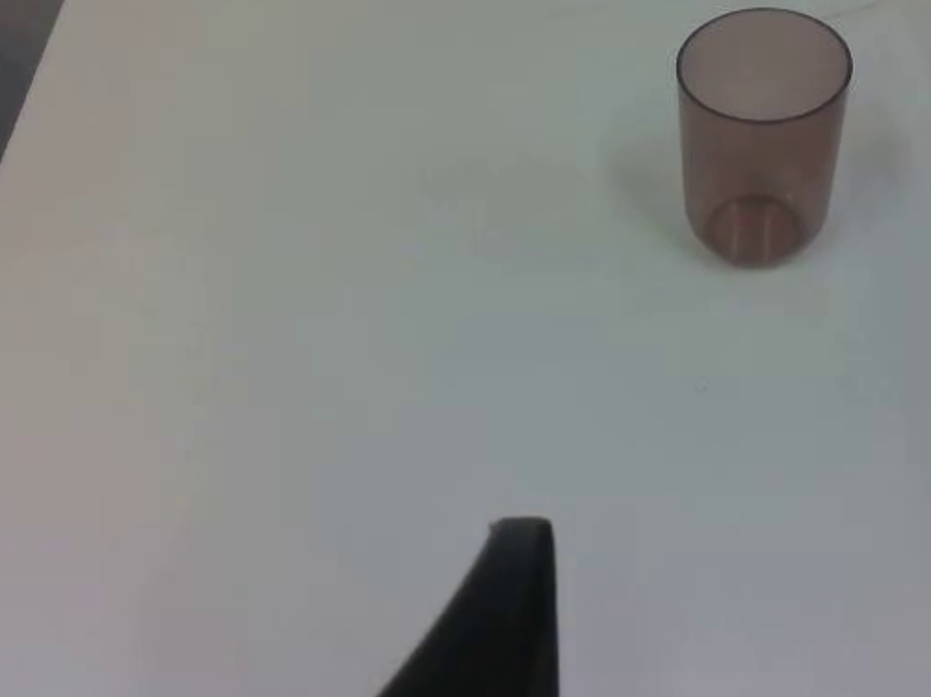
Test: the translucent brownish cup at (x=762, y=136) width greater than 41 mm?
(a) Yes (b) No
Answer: a
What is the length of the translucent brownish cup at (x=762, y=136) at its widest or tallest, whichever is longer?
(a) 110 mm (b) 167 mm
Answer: a
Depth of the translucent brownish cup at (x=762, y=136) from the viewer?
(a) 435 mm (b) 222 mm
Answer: a
